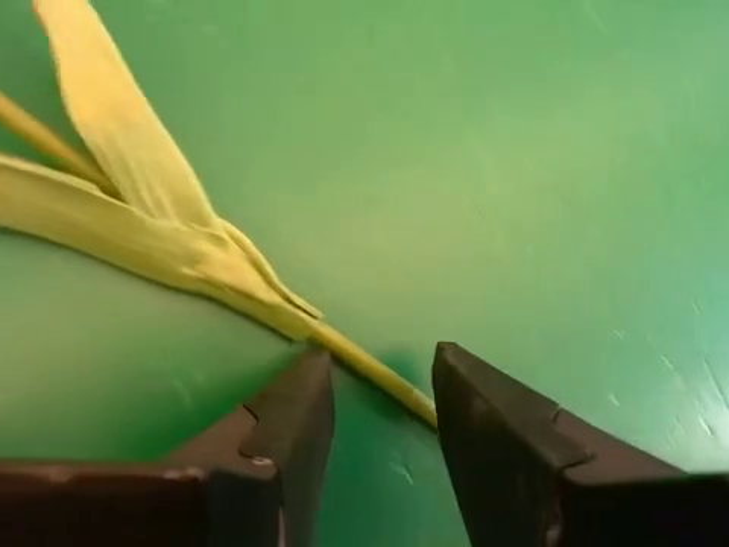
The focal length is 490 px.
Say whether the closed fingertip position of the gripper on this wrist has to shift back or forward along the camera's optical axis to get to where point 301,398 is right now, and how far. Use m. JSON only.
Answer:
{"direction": "back", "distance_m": 0.030}

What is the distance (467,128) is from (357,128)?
1.16 inches

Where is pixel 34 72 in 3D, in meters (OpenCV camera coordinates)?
(-0.066, -0.040, 0.092)

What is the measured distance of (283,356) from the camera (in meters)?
0.100

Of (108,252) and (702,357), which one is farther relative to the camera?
(702,357)

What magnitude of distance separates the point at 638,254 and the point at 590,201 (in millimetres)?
20

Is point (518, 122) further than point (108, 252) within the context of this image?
Yes

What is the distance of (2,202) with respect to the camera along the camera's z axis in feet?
0.273

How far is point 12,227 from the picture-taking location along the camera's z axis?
0.279 ft

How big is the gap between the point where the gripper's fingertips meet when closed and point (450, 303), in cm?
2.4

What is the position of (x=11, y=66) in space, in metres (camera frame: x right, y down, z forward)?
(-0.070, -0.041, 0.091)

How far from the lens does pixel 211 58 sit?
0.106 m

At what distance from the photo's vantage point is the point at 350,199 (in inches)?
4.39

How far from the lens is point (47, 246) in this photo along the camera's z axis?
3.47 inches

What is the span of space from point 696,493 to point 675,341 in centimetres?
10.9

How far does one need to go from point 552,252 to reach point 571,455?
74 mm

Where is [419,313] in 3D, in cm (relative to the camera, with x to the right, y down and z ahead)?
(1.2, 0.9, 11.2)

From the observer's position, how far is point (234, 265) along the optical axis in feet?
0.314

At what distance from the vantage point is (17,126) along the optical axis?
88mm

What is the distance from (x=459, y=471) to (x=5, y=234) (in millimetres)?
94

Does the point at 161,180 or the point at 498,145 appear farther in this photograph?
the point at 498,145

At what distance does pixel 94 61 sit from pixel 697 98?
6.61 inches

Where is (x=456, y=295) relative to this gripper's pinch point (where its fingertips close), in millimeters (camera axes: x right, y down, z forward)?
(21, -15, 7)

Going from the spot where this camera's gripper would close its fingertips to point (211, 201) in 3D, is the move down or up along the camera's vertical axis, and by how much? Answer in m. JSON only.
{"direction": "up", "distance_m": 0.035}

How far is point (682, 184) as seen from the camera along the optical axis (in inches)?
5.87
